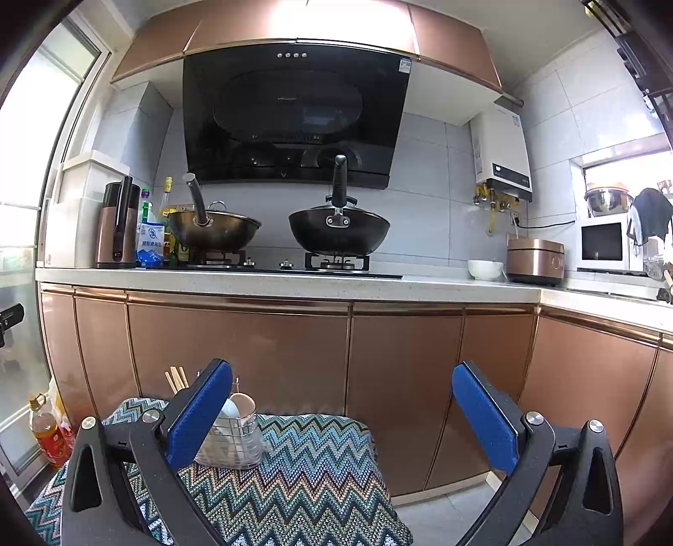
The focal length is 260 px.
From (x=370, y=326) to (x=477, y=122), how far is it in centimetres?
127.5

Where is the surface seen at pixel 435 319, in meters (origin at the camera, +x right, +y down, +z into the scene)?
(0.225, 0.080, 0.597)

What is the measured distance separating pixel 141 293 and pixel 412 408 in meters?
0.747

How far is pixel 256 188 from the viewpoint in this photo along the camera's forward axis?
1059mm

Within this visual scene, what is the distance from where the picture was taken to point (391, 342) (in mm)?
586

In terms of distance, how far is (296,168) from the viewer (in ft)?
3.302

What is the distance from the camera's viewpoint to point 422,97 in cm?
94.5

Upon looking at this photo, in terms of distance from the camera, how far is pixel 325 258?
87.2 centimetres

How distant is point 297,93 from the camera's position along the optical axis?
0.707 metres

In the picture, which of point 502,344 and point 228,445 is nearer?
point 228,445

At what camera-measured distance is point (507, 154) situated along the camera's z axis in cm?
103.9

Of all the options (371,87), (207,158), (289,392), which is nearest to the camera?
(289,392)

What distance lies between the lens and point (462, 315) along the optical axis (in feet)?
1.996

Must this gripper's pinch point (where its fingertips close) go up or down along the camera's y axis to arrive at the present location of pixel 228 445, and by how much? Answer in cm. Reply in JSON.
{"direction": "down", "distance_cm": 23.3}

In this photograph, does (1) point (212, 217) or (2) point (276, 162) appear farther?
(2) point (276, 162)

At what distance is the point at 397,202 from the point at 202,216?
858 mm

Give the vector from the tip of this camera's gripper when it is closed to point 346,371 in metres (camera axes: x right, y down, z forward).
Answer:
(0.009, 0.162, 0.449)

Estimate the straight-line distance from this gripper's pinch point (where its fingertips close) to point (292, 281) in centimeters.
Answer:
42.1

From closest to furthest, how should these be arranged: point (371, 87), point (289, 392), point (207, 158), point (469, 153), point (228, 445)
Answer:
point (228, 445) → point (289, 392) → point (371, 87) → point (207, 158) → point (469, 153)

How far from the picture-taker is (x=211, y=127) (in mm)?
802

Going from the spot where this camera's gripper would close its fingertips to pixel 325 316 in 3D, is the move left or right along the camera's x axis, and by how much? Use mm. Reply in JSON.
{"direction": "left", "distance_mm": 38}

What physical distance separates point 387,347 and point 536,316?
51.7 centimetres

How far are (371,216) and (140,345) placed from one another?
0.717 metres

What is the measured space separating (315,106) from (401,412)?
99.1 cm

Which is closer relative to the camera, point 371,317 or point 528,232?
point 371,317

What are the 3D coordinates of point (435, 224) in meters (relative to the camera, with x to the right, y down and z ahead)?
(0.456, -0.301, 1.182)

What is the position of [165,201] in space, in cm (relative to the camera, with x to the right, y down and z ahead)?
(-68.0, -32.8, 79.3)
